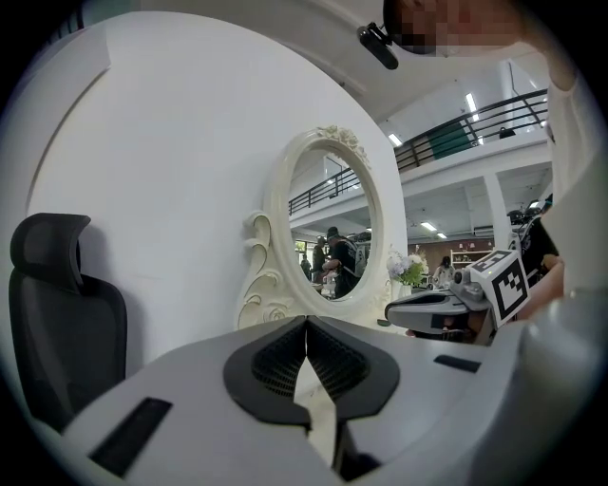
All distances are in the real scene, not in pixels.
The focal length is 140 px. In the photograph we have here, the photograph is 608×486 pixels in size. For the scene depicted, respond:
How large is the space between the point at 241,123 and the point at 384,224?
0.671 meters

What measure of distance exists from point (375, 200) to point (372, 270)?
317mm

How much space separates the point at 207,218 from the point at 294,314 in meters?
0.312

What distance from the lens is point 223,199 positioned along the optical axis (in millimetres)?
312

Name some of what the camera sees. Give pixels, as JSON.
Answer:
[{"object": "mirror", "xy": [332, 228]}]

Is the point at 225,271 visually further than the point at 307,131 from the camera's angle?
No

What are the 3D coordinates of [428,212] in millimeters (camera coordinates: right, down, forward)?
(3427, -822, 3105)

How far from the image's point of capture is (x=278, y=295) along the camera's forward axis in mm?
321

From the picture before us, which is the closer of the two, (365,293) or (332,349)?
(332,349)

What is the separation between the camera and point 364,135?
67.9 cm

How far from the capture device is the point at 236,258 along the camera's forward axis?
0.313 meters

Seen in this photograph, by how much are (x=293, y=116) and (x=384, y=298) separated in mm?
825

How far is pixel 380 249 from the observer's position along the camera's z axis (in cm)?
58.4

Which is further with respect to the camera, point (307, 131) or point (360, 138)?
point (360, 138)

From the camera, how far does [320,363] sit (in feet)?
0.266

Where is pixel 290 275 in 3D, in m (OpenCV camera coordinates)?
(-0.028, 0.078, 0.328)

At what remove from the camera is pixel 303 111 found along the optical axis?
1.509 feet

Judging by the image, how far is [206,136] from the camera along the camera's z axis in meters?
0.283
